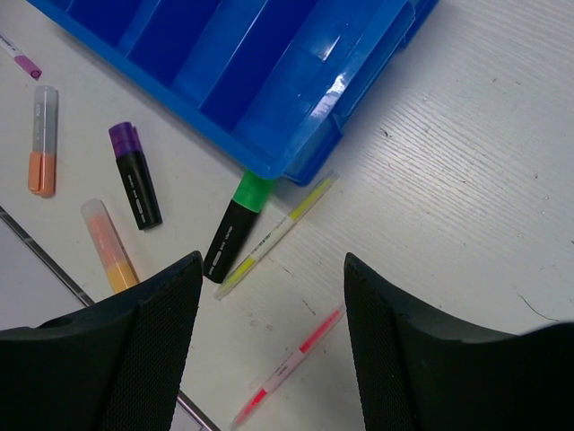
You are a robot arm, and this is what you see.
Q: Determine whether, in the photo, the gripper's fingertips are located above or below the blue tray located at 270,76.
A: In the photo, the gripper's fingertips are below the blue tray located at 270,76.
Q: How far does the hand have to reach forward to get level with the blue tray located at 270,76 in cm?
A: 20.5 cm in the pointing direction.
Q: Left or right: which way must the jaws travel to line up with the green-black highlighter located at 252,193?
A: From what I can see, left.
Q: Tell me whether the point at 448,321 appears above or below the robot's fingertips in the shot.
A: The point at 448,321 appears below the robot's fingertips in the shot.
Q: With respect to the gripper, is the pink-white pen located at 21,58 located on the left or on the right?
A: The answer is left.
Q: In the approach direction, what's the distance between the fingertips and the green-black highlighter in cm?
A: The green-black highlighter: 12.2 cm.
